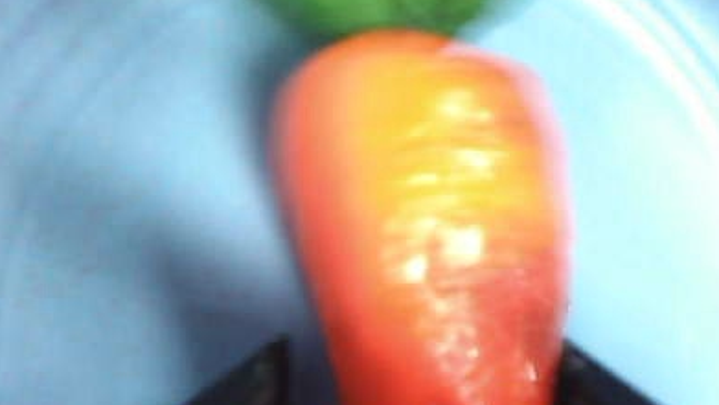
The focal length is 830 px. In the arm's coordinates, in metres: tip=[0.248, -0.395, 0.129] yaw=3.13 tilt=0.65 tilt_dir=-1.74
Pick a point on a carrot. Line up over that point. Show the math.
Carrot: pixel (434, 308)
Spot straight below the gripper: (419, 365)
Gap right in the image ≈ 0.000 m
Gap up in the image ≈ 0.007 m
Image right, in the arm's axes = (cos(yaw), sin(yaw)) = (cos(3.13), sin(3.13)) = (-1.000, 0.012)
Image up, in the arm's axes = (-sin(yaw), cos(yaw)) = (-0.012, -1.000)
Move = gap right × image right + gap up × image up = 0.000 × (-1.000, 0.012) + 0.007 × (-0.012, -1.000) = (0.000, -0.007) m
New position = tip + move = (0.248, -0.395) + (0.000, -0.007) = (0.248, -0.402) m
Distance to move = √(0.000² + (-0.007)²) = 0.007 m
Already lined up (within 0.02 m)? 0.007 < 0.02, so yes
